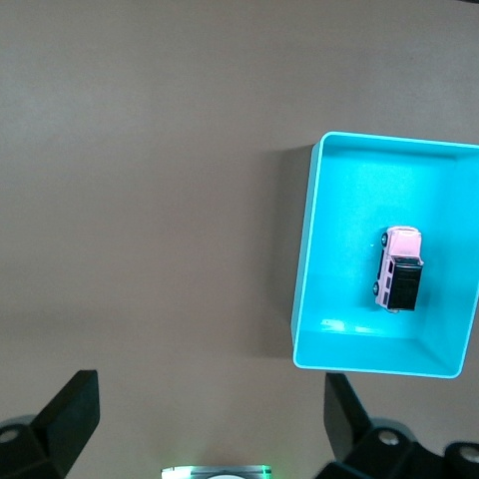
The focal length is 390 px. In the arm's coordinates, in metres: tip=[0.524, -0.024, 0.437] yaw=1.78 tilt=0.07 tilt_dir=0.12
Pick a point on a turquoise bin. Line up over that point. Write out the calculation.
Turquoise bin: at (305, 259)
Going straight down, the gripper lands at: (232, 229)
Error right in the image ≈ 0.095 m
Error up in the image ≈ -0.027 m
Image right, in the arm's axes = (cos(yaw), sin(yaw)) = (cos(1.78), sin(1.78)) = (-0.208, 0.978)
Image up, in the arm's axes = (-sin(yaw), cos(yaw)) = (-0.978, -0.208)
Move = error right · image right + error up · image up = 0.095 · (-0.208, 0.978) + (-0.027) · (-0.978, -0.208) = (0.007, 0.099) m
Goal = tip + move = (0.524, -0.024) + (0.007, 0.099) = (0.531, 0.075) m
Length of the move = √(0.007² + 0.099²) = 0.099 m
Lined up already (within 0.02 m)? 0.099 ≥ 0.02, so no
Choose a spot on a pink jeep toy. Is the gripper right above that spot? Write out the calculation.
Pink jeep toy: at (399, 269)
Going straight down, the gripper lands at: (232, 229)
Error right in the image ≈ 0.237 m
Error up in the image ≈ -0.054 m
Image right, in the arm's axes = (cos(yaw), sin(yaw)) = (cos(1.78), sin(1.78)) = (-0.208, 0.978)
Image up, in the arm's axes = (-sin(yaw), cos(yaw)) = (-0.978, -0.208)
Move = error right · image right + error up · image up = 0.237 · (-0.208, 0.978) + (-0.054) · (-0.978, -0.208) = (0.004, 0.243) m
Goal = tip + move = (0.524, -0.024) + (0.004, 0.243) = (0.528, 0.219) m
Length of the move = √(0.004² + 0.243²) = 0.243 m
Lined up (within 0.02 m)? 0.243 ≥ 0.02, so no
